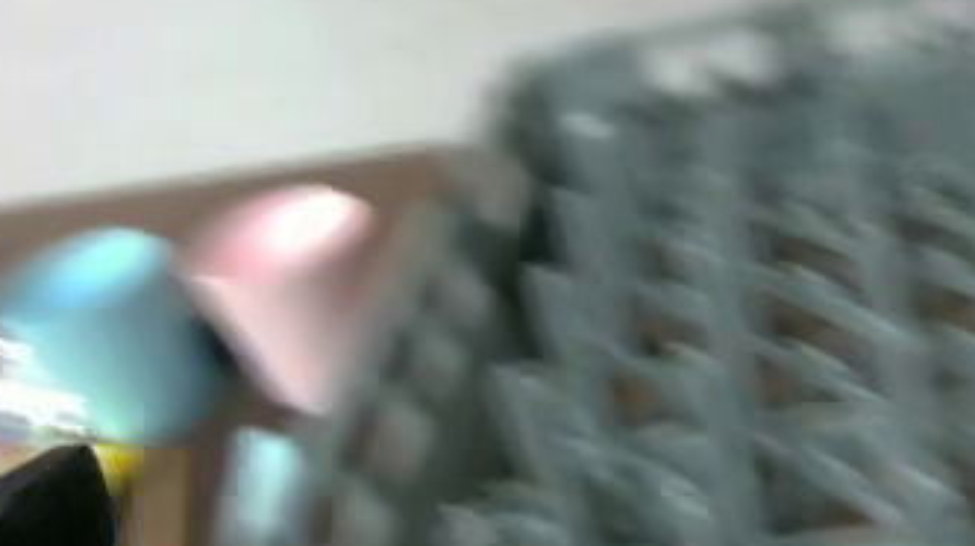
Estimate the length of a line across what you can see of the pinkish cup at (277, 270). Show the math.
Actual size ≈ 8.7 cm
Edges: (252, 374), (298, 189)
Size in pixels = sqrt((298 - 252)^2 + (374 - 189)^2) = 191 px
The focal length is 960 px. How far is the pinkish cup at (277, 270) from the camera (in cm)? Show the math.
Depth = focal length * actual size / size in pixels = 960 * 8.7 / 191 = 43.7 cm
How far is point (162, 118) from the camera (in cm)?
76.5
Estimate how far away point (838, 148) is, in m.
0.490
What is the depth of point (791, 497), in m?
0.313
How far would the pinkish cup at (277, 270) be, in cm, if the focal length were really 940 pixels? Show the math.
Depth = focal length * actual size / size in pixels = 940 * 8.7 / 191 = 42.8 cm
